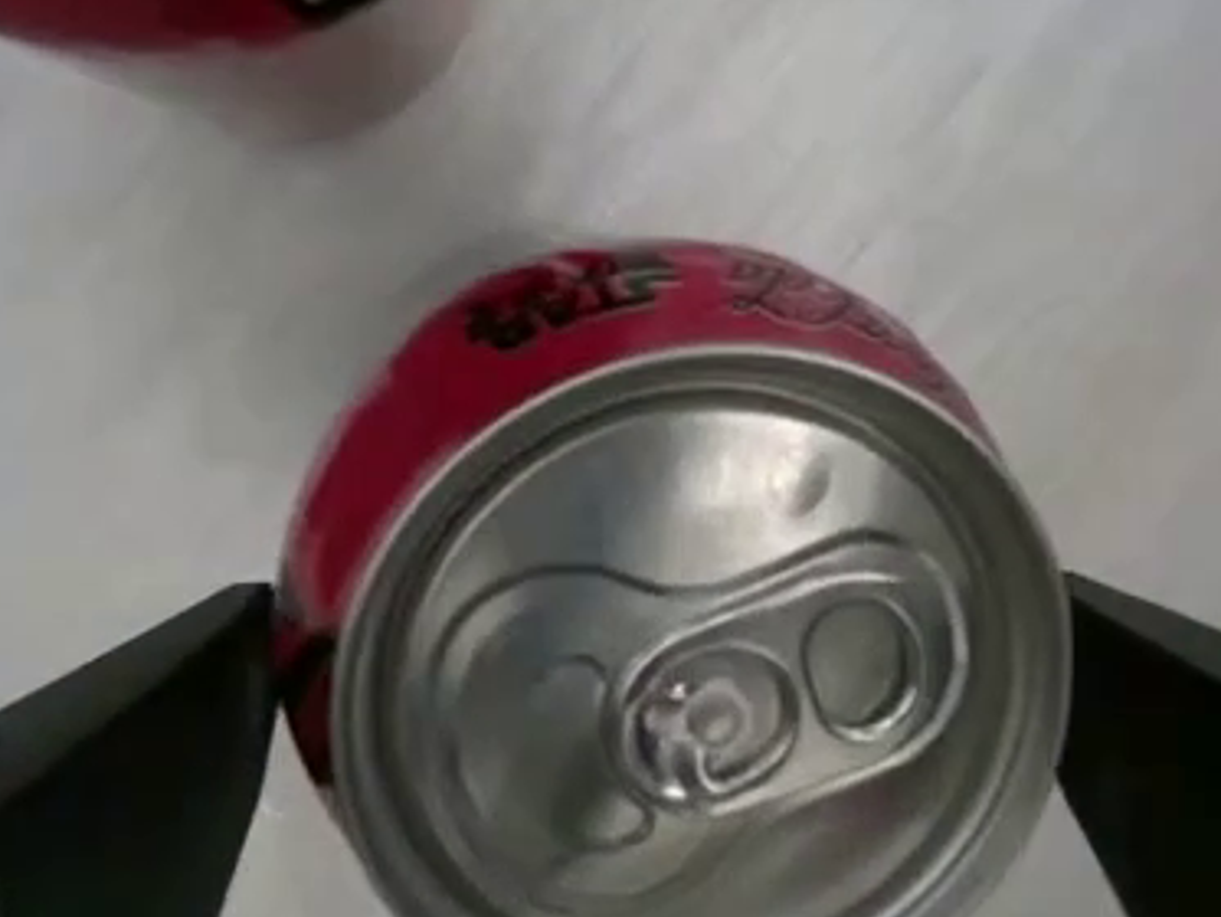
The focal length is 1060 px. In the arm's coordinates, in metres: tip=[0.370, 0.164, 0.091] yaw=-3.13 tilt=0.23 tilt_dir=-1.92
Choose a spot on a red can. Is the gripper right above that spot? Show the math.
Red can: at (669, 663)
Spot straight below the gripper: (645, 637)
Offset right in the image ~ -0.002 m
Offset up in the image ~ 0.005 m (measured in the arm's xy plane; from this camera angle, the point appears below the landing spot)
Image right, in the arm's axes = (cos(yaw), sin(yaw)) = (cos(-3.13), sin(-3.13)) = (-1.000, -0.012)
Image up, in the arm's axes = (-sin(yaw), cos(yaw)) = (0.012, -1.000)
Move = offset right * image right + offset up * image up = -0.002 * (-1.000, -0.012) + 0.005 * (0.012, -1.000) = (0.002, -0.005) m
Target = tip + move = (0.370, 0.164) + (0.002, -0.005) = (0.372, 0.159) m
Distance to move = sqrt(0.002**2 + (-0.005)**2) = 0.005 m
Lined up (within 0.02 m)? 0.005 < 0.02, so yes
